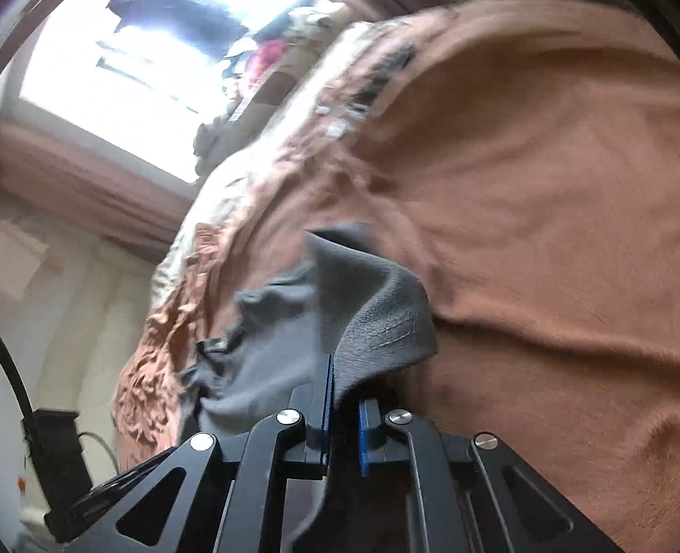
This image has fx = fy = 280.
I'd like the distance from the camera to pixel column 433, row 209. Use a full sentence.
Looking through the camera, pixel column 433, row 209 is about 6.3 inches away.
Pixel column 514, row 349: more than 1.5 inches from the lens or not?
Yes.
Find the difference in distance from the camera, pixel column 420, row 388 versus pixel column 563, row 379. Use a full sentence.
From the viewpoint, pixel column 420, row 388 is farther than pixel column 563, row 379 by approximately 1.9 inches.
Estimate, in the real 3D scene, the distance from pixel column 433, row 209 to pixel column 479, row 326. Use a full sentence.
As the crow flies, pixel column 433, row 209 to pixel column 479, row 326 is 3.0 inches.
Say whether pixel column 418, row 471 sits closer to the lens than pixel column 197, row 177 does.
Yes.
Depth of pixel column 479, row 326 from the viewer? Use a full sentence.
In camera coordinates, pixel column 479, row 326 has a depth of 4.3 inches.
